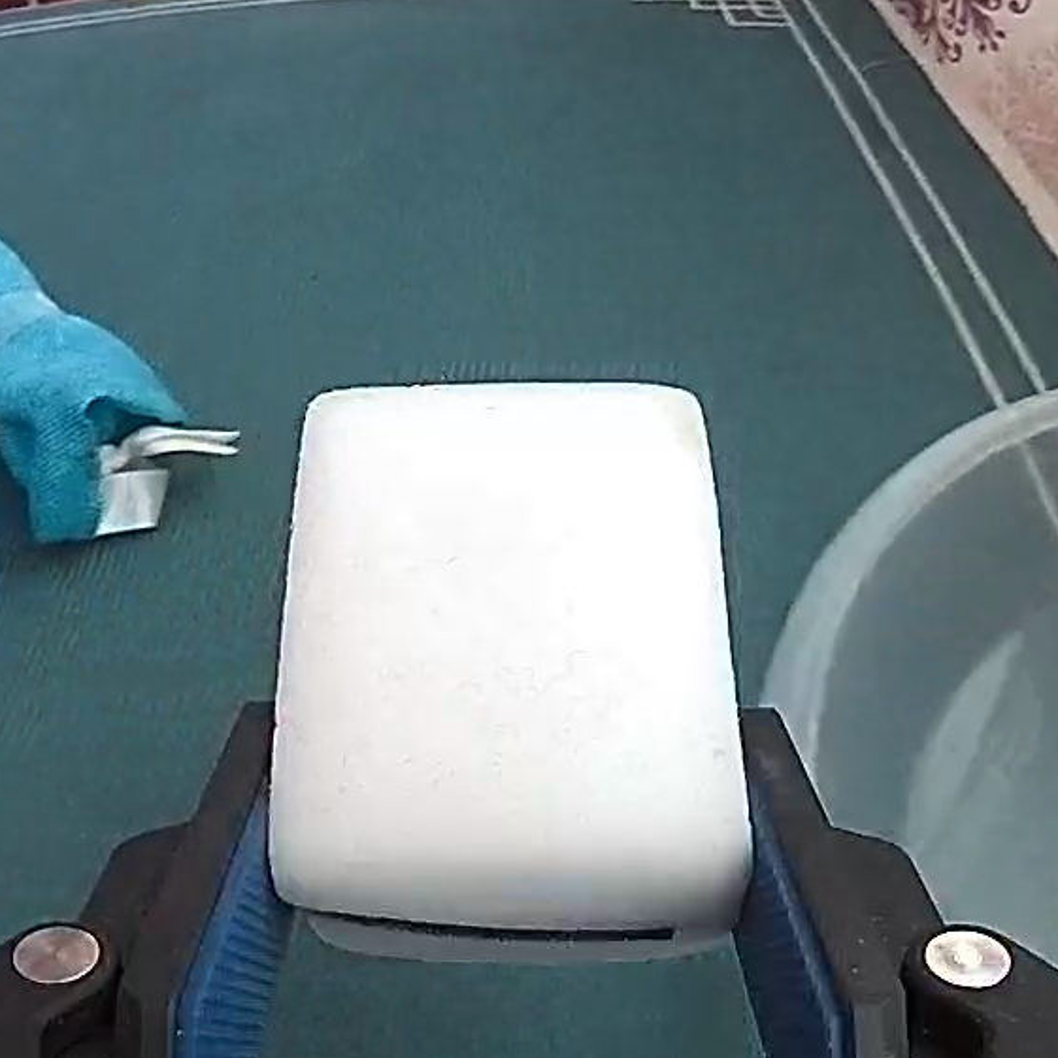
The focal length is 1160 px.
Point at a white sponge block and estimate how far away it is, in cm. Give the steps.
Pixel: (506, 732)
Edge pixels: (280, 668), (732, 668)
Apparent size = 732 − 280 = 452 px
Actual size ≈ 4.4 cm
Depth = focal length × actual size / apparent size = 1160 × 4.4 / 452 = 11.3 cm
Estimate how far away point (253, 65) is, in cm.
47.4
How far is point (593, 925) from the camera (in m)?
0.097
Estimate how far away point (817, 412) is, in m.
0.285
